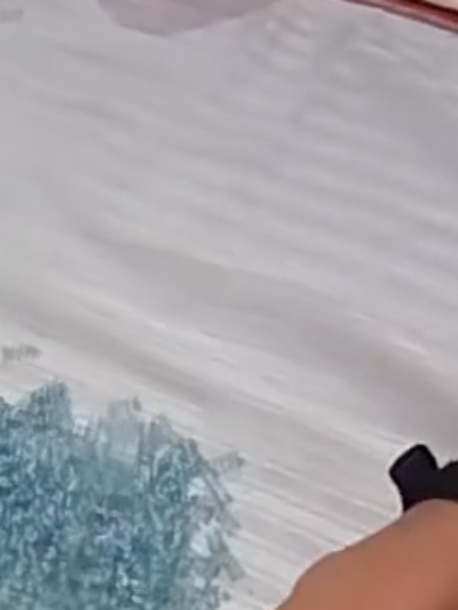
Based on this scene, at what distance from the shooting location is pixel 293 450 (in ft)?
1.61

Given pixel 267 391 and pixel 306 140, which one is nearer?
pixel 267 391

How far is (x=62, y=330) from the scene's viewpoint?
534 millimetres

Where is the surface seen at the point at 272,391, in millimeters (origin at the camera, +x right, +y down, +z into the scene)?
(20, 40, 510)

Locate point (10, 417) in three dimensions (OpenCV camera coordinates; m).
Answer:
(-0.100, 0.051, 0.491)

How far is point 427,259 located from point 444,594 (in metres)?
0.25

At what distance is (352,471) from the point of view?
48.5 cm

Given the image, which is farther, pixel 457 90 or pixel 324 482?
pixel 457 90

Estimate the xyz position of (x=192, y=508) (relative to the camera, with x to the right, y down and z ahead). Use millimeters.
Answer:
(-16, 86, 468)

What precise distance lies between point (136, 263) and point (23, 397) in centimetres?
10.3

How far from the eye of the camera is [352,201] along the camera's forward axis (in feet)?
1.98

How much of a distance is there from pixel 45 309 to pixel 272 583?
0.588 ft

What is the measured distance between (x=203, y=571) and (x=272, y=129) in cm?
29.6

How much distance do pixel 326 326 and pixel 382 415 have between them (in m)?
0.05

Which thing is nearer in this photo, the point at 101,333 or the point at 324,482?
the point at 324,482

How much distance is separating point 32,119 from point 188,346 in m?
0.21

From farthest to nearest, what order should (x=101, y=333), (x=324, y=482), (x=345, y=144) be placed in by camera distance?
(x=345, y=144), (x=101, y=333), (x=324, y=482)

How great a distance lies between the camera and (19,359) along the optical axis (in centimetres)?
52.1

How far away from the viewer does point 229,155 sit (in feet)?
2.06

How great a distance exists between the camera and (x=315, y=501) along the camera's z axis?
47.7cm

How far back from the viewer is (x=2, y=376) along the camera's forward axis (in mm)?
514

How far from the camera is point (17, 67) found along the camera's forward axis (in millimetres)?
677

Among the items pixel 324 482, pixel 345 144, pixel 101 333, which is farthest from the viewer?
pixel 345 144
